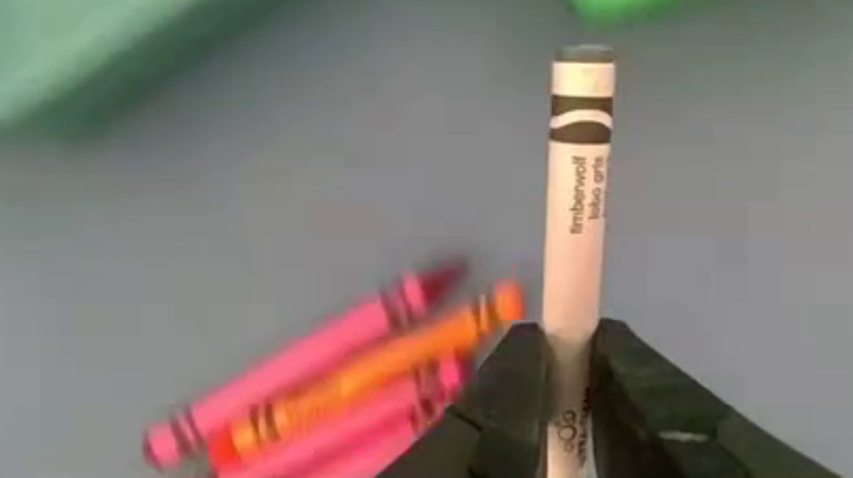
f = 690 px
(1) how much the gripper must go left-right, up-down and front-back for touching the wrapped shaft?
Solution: The fingertips need to go 0.1 in to the left, 0.4 in up and 0.3 in back.
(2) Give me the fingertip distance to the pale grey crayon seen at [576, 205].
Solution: That's about 1.1 in.
